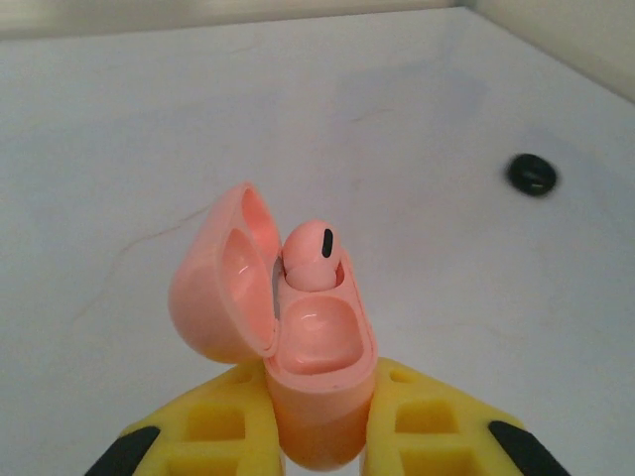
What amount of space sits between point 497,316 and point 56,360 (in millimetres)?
271

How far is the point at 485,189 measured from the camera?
363 mm

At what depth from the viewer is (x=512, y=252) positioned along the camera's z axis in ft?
1.035

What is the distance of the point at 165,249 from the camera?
25.7 cm

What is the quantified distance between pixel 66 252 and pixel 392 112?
332 mm

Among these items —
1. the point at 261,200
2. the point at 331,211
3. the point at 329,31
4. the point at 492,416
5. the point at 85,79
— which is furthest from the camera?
the point at 329,31

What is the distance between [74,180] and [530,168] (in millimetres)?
387

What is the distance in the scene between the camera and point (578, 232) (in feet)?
1.144

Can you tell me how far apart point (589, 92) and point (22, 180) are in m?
0.692

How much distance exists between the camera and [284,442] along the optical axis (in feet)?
0.247

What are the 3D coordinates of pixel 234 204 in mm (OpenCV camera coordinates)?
(-19, -7, 88)

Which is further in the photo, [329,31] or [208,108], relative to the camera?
[329,31]

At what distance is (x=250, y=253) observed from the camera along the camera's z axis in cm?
8.5

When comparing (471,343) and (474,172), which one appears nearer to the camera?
(471,343)

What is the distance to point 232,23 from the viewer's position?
515mm

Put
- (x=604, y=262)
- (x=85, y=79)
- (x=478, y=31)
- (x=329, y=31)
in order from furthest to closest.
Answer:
1. (x=478, y=31)
2. (x=329, y=31)
3. (x=85, y=79)
4. (x=604, y=262)

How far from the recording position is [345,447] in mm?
74

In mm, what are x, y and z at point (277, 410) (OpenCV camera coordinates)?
(-7, 32, 71)

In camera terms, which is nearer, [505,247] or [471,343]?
[471,343]

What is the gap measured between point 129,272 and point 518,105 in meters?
0.486

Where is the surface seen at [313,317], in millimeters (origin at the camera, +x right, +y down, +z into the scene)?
(-1, 17, 85)

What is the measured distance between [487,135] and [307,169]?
225 millimetres

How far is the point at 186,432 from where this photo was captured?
64mm
